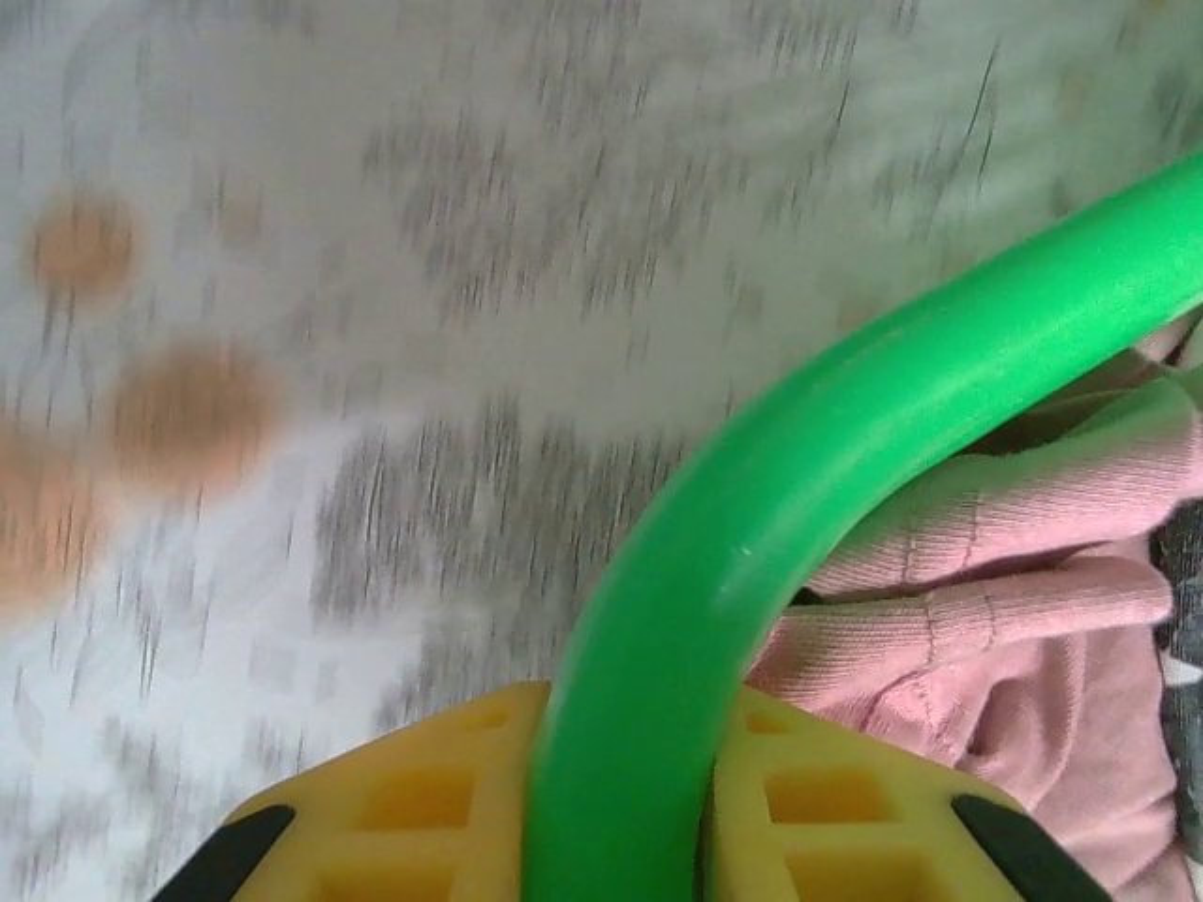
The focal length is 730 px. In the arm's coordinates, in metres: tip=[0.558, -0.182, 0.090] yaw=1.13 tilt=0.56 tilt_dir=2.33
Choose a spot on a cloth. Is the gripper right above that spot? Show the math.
Cloth: at (980, 634)
Spot straight below the gripper: (622, 720)
Gap right in the picture ≈ 0.071 m
Gap up in the picture ≈ 0.004 m
Picture right, in the arm's axes = (cos(yaw), sin(yaw)) = (cos(1.13), sin(1.13)) = (0.427, 0.904)
Picture up, in the arm's axes = (-sin(yaw), cos(yaw)) = (-0.904, 0.427)
Move = gap right × picture right + gap up × picture up = 0.071 × (0.427, 0.904) + 0.004 × (-0.904, 0.427) = (0.027, 0.066) m
New position = tip + move = (0.558, -0.182) + (0.027, 0.066) = (0.585, -0.116) m
Distance to move = √(0.027² + 0.066²) = 0.071 m
Lined up (within 0.02 m)? 0.071 ≥ 0.02, so no
